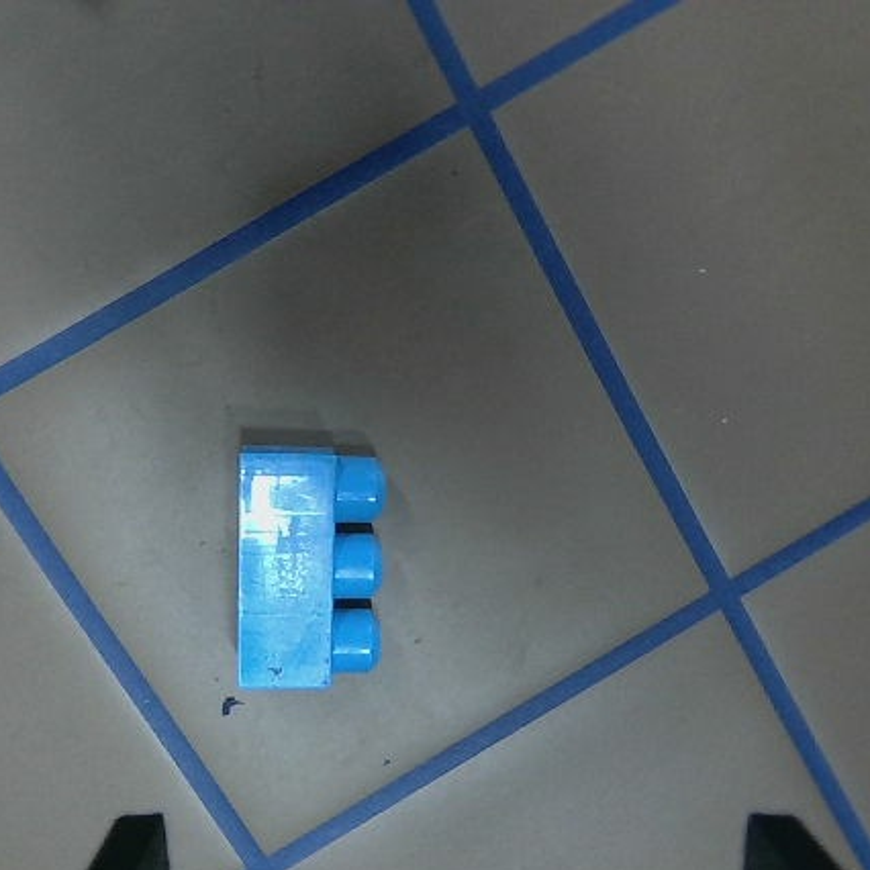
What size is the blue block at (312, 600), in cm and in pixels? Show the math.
True size: about 9.5 cm
Edge pixels: (312, 450), (312, 687)
Apparent size = 687 - 450 = 237 px
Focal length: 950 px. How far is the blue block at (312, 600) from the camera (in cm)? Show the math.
Distance from the camera = focal length * true size / apparent size = 950 * 9.5 / 237 = 38.1 cm
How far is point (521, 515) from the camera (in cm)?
40.9
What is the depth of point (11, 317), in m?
0.374
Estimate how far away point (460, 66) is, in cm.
37.8
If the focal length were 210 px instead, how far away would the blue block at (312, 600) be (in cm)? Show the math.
Distance from the camera = focal length * true size / apparent size = 210 * 9.5 / 237 = 8.4 cm
